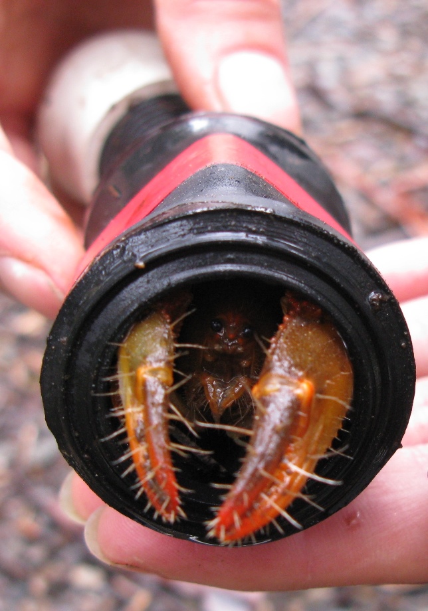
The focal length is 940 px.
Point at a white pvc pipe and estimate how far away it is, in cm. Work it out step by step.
Position in the image: (96, 101)
Edge pixels: (51, 174), (140, 31)
Apparent size = √((140 - 51)² + (174 - 31)²) = 168 px
Physical size ≈ 4.0 cm
Depth = focal length · physical size / apparent size = 940 · 4.0 / 168 = 22.4 cm
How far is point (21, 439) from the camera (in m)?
0.27
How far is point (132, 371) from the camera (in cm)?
13.7
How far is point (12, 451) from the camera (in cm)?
26.8
